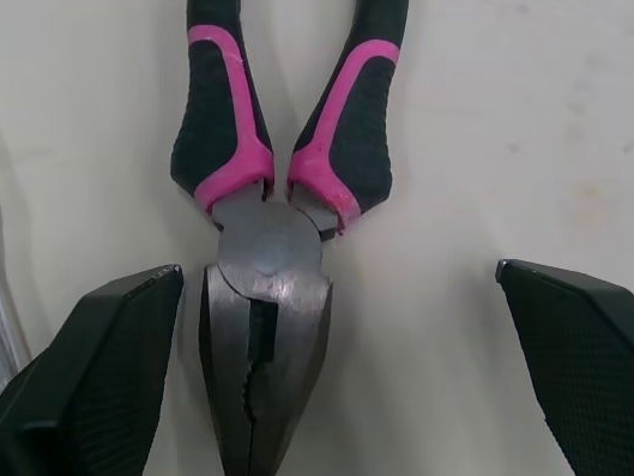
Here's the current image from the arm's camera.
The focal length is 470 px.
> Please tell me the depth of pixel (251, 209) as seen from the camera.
Roughly 3.8 inches
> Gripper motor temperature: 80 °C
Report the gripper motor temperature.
80 °C
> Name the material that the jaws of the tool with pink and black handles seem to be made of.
Metal
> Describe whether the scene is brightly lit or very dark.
Fairly brightly lit
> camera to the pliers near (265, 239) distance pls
Roughly 3.6 inches
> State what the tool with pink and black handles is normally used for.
It is normally used for gripping, bending and cutting things such as wire.
